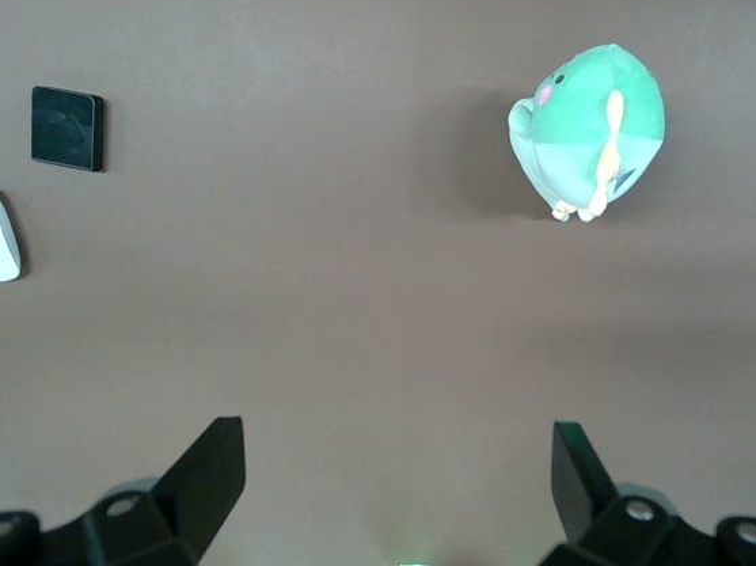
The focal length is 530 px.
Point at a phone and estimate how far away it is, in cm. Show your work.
Position in the image: (67, 126)
Endpoints: (65, 166), (68, 91)
Span in pixels = sqrt((68 - 65)**2 + (166 - 91)**2) = 75 px
Actual span ~ 8.3 cm
Depth = focal length * actual span / span in pixels = 530 * 8.3 / 75 = 58.7 cm
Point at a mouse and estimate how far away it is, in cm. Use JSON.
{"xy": [7, 242], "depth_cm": 61.6}
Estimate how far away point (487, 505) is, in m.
0.664
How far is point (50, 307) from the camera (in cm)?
64.3
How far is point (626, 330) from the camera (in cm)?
60.6
